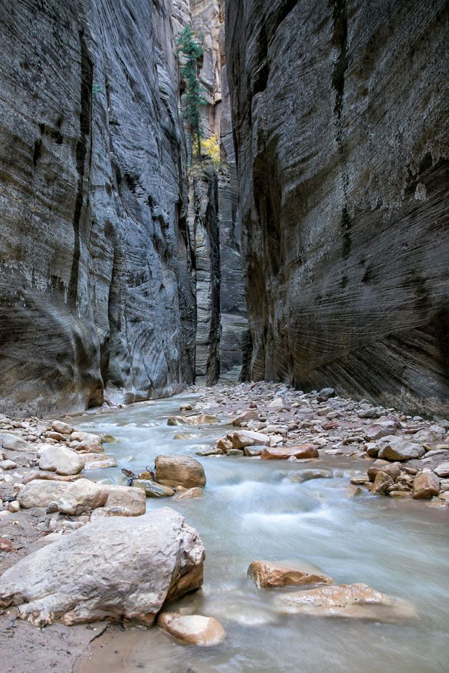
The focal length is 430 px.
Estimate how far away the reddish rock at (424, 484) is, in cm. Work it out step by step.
Edge pixels: (427, 469), (427, 499)
Actual size: about 25.1 cm
Size in pixels = 499 - 469 = 30 px
Distance from the camera = focal length * actual size / size in pixels = 430 * 25.1 / 30 = 359.8 cm
